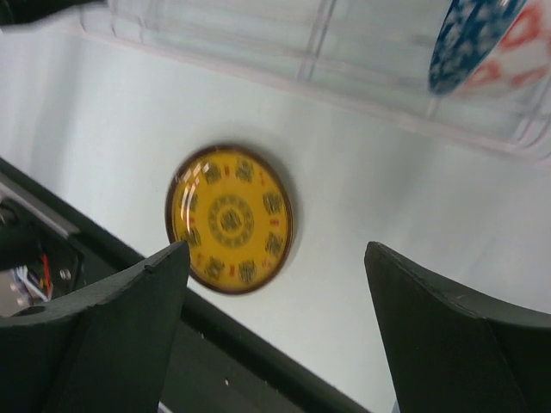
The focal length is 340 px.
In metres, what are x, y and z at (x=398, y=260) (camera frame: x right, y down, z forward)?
(0.041, 0.018, 0.115)

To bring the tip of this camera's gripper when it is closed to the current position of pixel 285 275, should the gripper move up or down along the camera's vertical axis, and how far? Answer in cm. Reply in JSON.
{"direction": "down", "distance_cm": 4.9}

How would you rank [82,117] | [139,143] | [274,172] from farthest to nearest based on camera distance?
[82,117]
[139,143]
[274,172]

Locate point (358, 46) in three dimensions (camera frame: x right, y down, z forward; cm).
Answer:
(6.6, -13.4, 27.6)

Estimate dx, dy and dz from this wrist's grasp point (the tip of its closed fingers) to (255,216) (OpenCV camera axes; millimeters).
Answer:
(-22, -9, 185)

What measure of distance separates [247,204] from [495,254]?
8.50 inches

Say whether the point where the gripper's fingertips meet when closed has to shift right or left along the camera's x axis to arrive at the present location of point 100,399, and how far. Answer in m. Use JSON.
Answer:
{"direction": "left", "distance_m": 0.041}

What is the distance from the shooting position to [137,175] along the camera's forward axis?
0.407m

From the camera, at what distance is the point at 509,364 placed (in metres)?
0.056

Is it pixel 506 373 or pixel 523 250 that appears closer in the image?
pixel 506 373

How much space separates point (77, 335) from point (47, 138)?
52.2 cm

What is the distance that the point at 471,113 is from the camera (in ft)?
0.806

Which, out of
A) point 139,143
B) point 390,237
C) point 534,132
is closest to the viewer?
point 534,132

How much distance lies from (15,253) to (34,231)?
0.138 ft

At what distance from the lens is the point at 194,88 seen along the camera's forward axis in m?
0.355

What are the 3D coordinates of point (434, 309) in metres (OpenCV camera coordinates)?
(0.038, 0.025, 0.082)

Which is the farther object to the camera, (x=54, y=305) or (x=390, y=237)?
(x=390, y=237)

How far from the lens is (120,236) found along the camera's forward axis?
16.98 inches

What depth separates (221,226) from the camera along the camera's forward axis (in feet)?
1.158

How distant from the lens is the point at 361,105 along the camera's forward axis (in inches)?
11.05

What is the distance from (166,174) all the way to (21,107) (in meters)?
0.304

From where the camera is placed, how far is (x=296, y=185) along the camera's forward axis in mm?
314

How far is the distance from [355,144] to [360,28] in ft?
0.309

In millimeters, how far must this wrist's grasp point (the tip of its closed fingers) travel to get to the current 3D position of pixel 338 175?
163

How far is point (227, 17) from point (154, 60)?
10.3 centimetres

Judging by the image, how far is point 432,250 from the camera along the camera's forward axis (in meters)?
0.269

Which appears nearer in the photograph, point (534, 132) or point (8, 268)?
point (534, 132)
